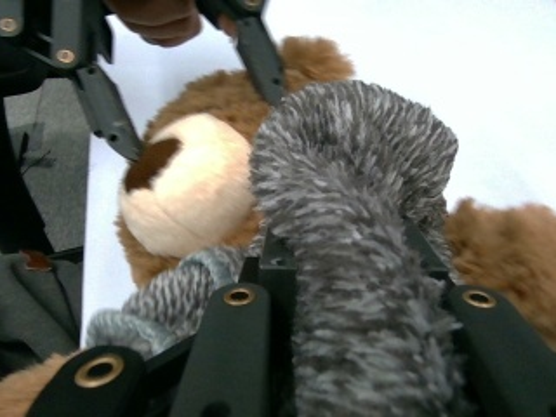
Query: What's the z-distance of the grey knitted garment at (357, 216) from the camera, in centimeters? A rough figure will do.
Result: Estimated at 7 cm.
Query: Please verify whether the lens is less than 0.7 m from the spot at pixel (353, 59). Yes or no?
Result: Yes
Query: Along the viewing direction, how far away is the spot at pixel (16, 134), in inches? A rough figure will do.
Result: I'd estimate 54 in.
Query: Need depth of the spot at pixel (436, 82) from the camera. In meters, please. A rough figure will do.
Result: Roughly 0.33 m from the viewpoint.
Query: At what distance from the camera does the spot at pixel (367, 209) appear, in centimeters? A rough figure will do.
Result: Close to 8 cm.
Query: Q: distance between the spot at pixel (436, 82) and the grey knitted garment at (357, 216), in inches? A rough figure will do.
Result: Best guess: 12 in.
